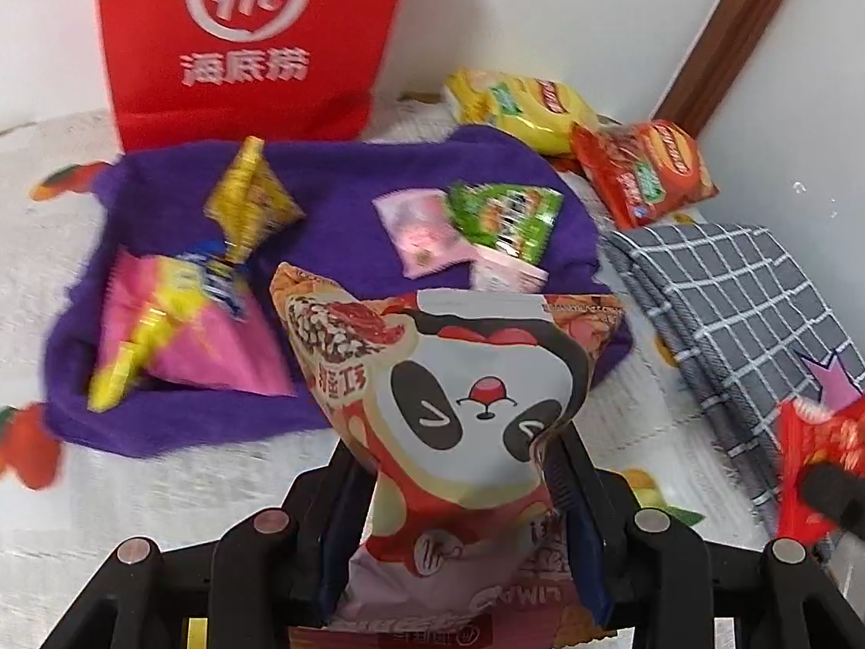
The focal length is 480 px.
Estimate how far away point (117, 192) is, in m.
0.258
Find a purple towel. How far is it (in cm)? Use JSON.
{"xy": [156, 192], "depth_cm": 28.8}
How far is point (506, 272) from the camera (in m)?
0.326
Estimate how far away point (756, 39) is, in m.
0.482
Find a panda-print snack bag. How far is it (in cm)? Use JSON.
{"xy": [444, 388], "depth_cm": 7.6}
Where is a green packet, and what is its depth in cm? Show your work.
Position in the image: (504, 217)
Edge pixels: (446, 192), (551, 230)
Span in pixels = sqrt((551 - 446)^2 + (230 - 192)^2) = 112 px
True span ≈ 8.2 cm
Depth = focal length * true span / span in pixels = 480 * 8.2 / 112 = 35.1 cm
